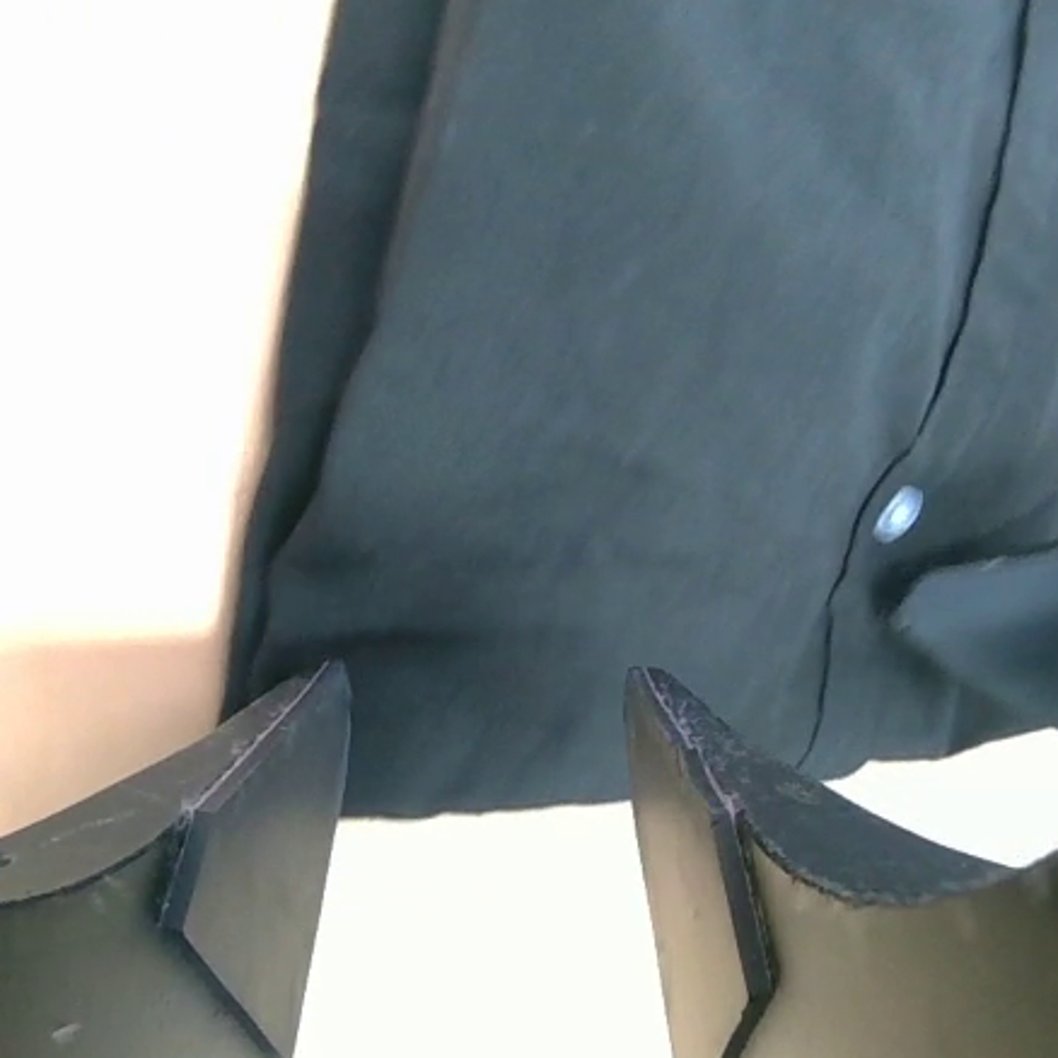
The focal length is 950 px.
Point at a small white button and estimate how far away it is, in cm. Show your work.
Position in the image: (902, 510)
Endpoints: (878, 542), (919, 488)
Size in pixels = √((919 − 878)² + (542 − 488)²) = 68 px
Physical size ≈ 1.8 cm
Distance from the camera = focal length × physical size ÷ size in pixels = 950 × 1.8 ÷ 68 = 25.1 cm
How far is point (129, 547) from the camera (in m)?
0.13
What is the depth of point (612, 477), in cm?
17.1
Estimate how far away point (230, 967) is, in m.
0.09
